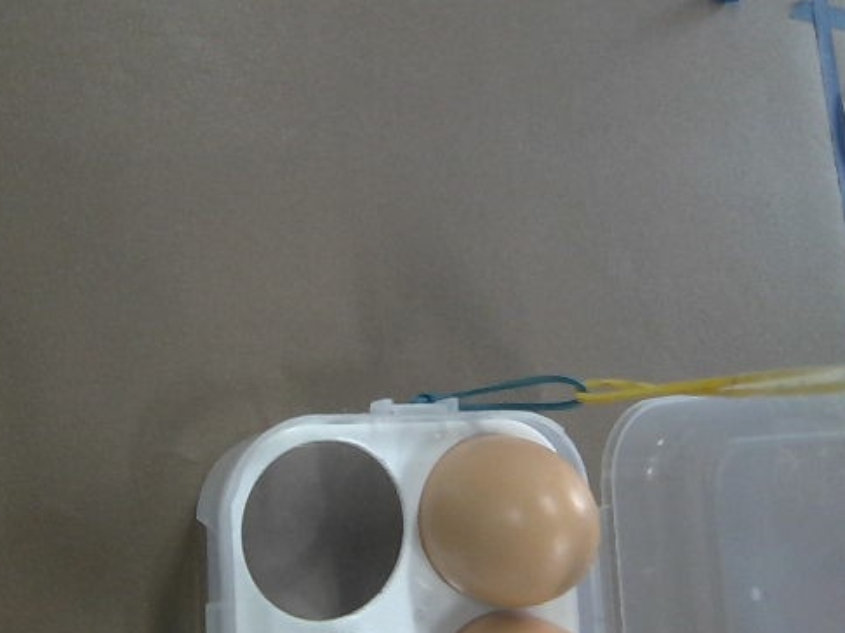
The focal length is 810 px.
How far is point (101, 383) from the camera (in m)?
0.205
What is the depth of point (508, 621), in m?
0.207
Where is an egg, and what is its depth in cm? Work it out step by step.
Pixel: (508, 515)
Endpoints: (425, 488), (594, 556)
Size in pixels = sqrt((594 - 425)^2 + (556 - 488)^2) = 182 px
True size ≈ 4.5 cm
Distance = focal length * true size / size in pixels = 810 * 4.5 / 182 = 20.0 cm
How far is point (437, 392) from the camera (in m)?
0.247
